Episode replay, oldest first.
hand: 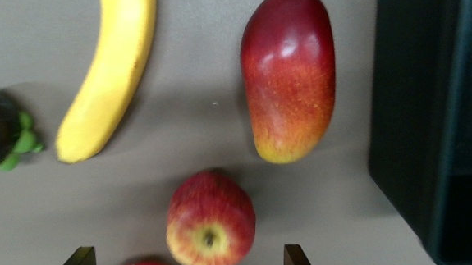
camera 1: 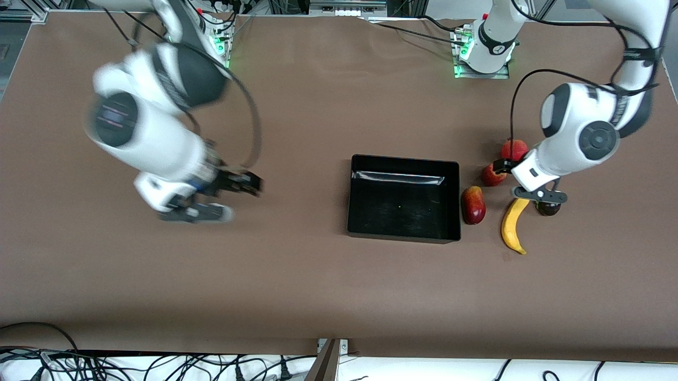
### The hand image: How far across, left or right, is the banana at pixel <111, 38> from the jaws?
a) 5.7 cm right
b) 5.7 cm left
b

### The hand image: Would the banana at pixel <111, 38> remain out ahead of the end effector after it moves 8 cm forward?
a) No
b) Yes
a

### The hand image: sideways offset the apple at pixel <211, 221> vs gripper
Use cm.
1.0 cm right

